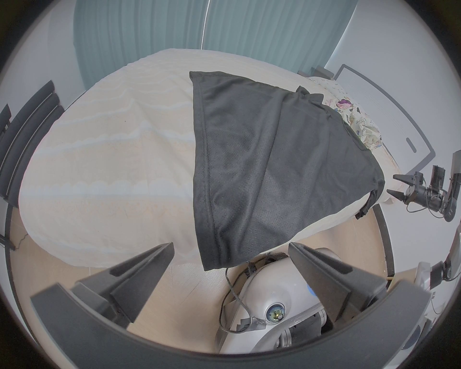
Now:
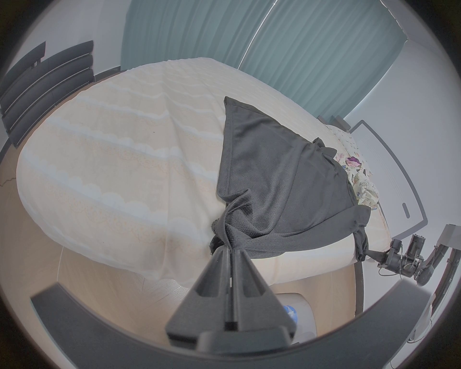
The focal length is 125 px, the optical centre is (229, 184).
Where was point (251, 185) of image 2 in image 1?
[232, 134]
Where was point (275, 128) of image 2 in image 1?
[250, 85]
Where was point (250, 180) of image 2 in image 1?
[230, 131]
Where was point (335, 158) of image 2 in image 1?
[324, 102]
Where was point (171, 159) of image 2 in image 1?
[144, 135]
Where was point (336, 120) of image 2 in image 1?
[317, 71]
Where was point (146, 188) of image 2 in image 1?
[125, 166]
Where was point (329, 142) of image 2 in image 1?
[314, 90]
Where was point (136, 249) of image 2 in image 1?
[127, 226]
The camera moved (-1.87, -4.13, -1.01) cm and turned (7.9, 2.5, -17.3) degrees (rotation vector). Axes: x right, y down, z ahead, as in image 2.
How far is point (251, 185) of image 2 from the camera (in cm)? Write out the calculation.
In image 1: (232, 134)
Lens distortion: small
Without the rotation = (232, 134) rotated by (-7.9, -2.5, 17.3) degrees = (238, 155)
Disparity in y = 155 - 185 = -30 px
Pixels from centre = 155 - 184 = -29 px
Depth = (focal length * move down - pixels from centre * move ahead) / disparity = (125 * (-4.13) - (-29) * (-1.01)) / (-30) = (-516.25 - 29.29) / (-30) = -545.54 / (-30) = 18.2 cm
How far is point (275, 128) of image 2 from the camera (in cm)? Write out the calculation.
In image 1: (250, 85)
Lens distortion: too large to triangulate
Depth: about 32.3 cm
